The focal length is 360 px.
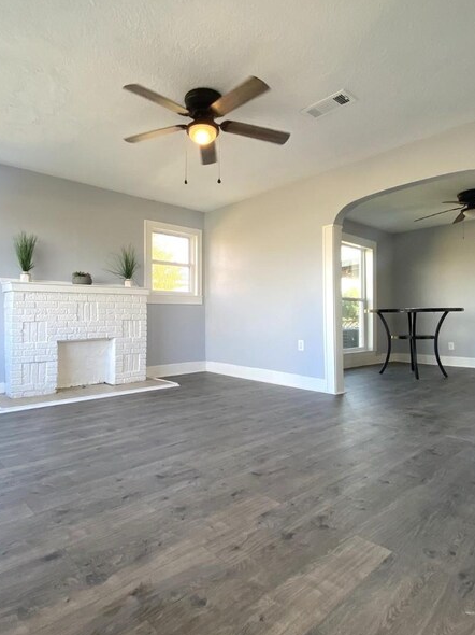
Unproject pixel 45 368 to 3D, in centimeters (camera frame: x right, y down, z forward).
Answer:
(-212, 55, 378)

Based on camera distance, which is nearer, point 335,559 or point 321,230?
point 335,559

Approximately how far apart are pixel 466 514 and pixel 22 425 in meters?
2.97

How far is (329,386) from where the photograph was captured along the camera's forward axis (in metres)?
4.30

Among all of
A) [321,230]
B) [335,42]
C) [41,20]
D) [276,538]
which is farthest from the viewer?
[321,230]

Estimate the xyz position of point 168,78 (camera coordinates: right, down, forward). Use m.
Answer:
(-0.50, -1.68, 2.44)

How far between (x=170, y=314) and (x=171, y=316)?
4 cm

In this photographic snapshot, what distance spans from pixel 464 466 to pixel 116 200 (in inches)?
180

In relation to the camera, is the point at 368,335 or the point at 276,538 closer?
the point at 276,538

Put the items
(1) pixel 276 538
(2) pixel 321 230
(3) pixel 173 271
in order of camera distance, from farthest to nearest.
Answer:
1. (3) pixel 173 271
2. (2) pixel 321 230
3. (1) pixel 276 538

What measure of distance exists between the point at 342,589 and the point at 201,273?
4916mm

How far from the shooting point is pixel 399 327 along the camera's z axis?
24.7 ft

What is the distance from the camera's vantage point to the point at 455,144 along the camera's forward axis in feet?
11.1

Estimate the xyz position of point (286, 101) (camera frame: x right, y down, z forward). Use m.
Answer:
(0.36, -1.68, 2.82)

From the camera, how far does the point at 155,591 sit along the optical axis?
3.89ft

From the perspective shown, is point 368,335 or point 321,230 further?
point 368,335

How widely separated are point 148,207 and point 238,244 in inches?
55.6

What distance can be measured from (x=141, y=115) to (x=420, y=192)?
12.9 feet

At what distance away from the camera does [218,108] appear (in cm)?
245

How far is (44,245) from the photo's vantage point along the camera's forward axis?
4.06m

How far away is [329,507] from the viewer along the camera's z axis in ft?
5.82

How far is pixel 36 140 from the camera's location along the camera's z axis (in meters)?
3.23

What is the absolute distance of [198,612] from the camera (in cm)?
111
